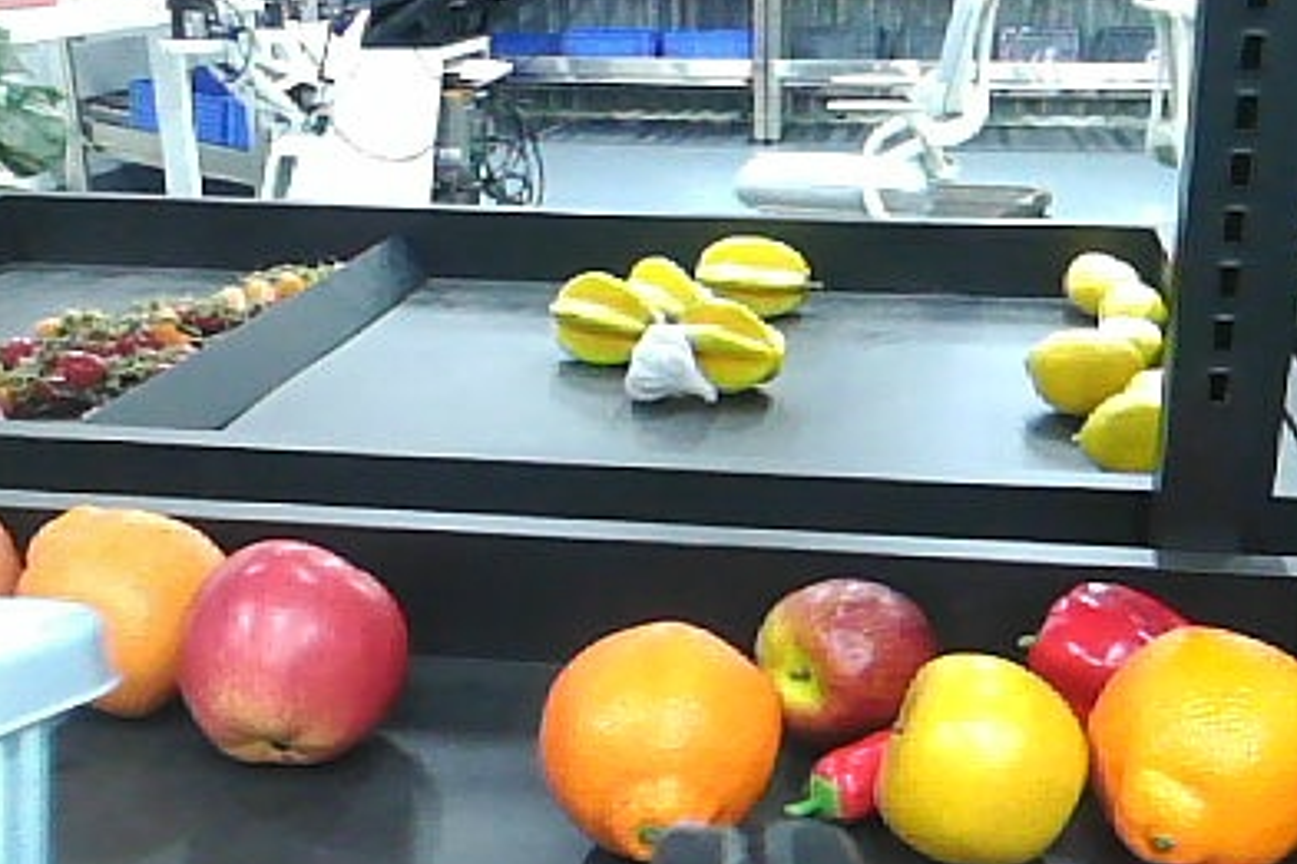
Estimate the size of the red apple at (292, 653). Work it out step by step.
Real size: about 9.3 cm
Endpoints: (292, 541), (292, 763)
Size in pixels = 763 - 541 = 222 px
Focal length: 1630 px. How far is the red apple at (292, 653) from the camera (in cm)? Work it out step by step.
Distance from the camera = focal length * real size / size in pixels = 1630 * 9.3 / 222 = 68.3 cm
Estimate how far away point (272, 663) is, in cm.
66.8
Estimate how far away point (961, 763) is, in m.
0.60
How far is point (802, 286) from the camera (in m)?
1.43
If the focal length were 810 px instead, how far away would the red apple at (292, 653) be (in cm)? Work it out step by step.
Distance from the camera = focal length * real size / size in pixels = 810 * 9.3 / 222 = 33.9 cm
